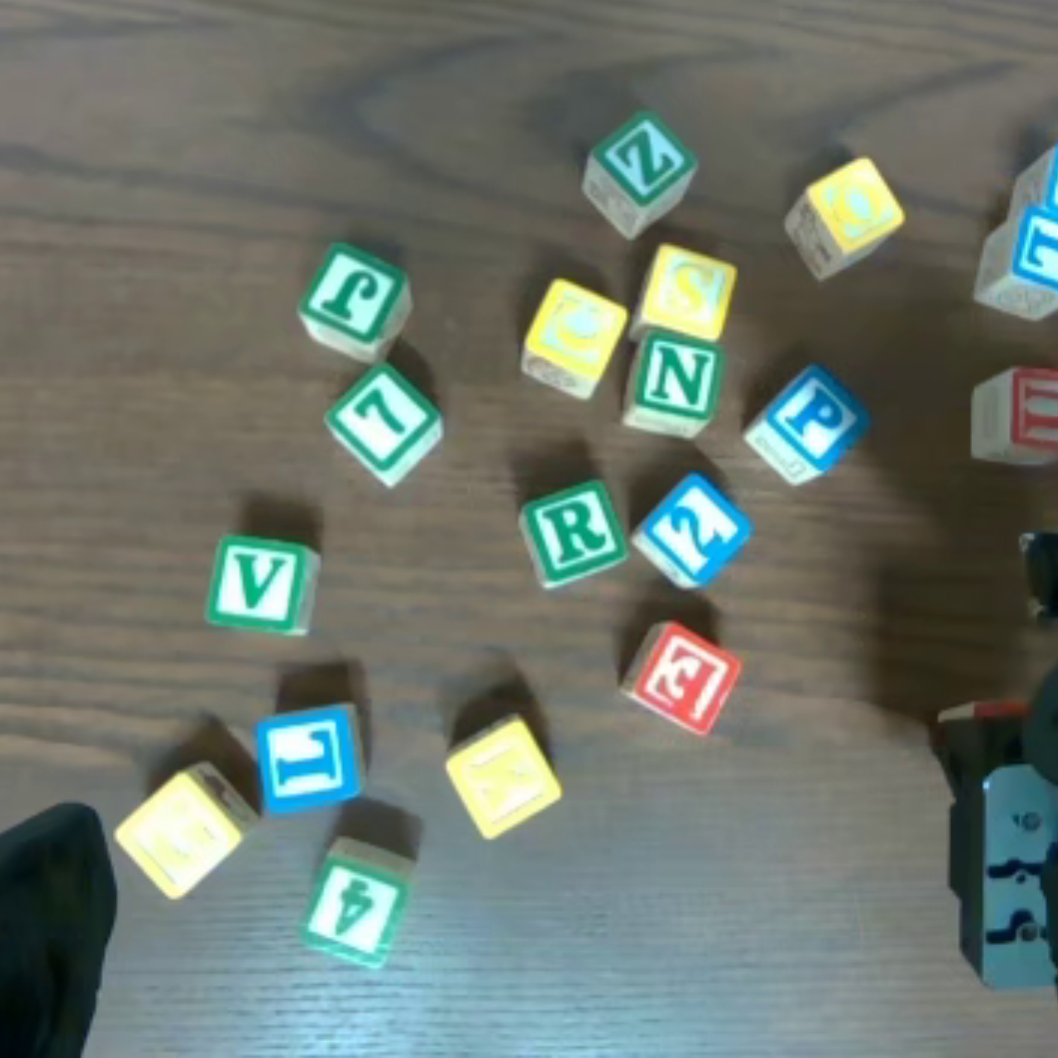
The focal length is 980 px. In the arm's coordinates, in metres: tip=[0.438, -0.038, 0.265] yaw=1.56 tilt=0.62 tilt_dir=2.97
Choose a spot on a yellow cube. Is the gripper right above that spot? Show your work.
Yellow cube: pixel (499, 768)
Where the gripper would land: (483, 728)
Error right in the image ≈ 0.005 m
Error up in the image ≈ -0.013 m
Image right, in the arm's axes = (cos(yaw), sin(yaw)) = (cos(1.56), sin(1.56)) = (0.011, 1.000)
Image up, in the arm's axes = (-sin(yaw), cos(yaw)) = (-1.000, 0.011)
Move = error right · image right + error up · image up = 0.005 · (0.011, 1.000) + (-0.013) · (-1.000, 0.011) = (0.013, 0.005) m
Goal = tip + move = (0.438, -0.038) + (0.013, 0.005) = (0.451, -0.033) m
Length of the move = √(0.013² + 0.005²) = 0.014 m
Lined up (within 0.02 m)? 0.014 < 0.02, so yes
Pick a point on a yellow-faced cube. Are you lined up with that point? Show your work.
Yellow-faced cube: pixel (187, 828)
Where the gripper would land: (483, 728)
Error right in the image ≈ -0.097 m
Error up in the image ≈ -0.033 m
Image right, in the arm's axes = (cos(yaw), sin(yaw)) = (cos(1.56), sin(1.56)) = (0.011, 1.000)
Image up, in the arm's axes = (-sin(yaw), cos(yaw)) = (-1.000, 0.011)
Move = error right · image right + error up · image up = -0.097 · (0.011, 1.000) + (-0.033) · (-1.000, 0.011) = (0.032, -0.097) m
Goal = tip + move = (0.438, -0.038) + (0.032, -0.097) = (0.470, -0.135) m
Length of the move = √(0.032² + (-0.097)²) = 0.102 m
Lined up (within 0.02 m)? 0.102 ≥ 0.02, so no
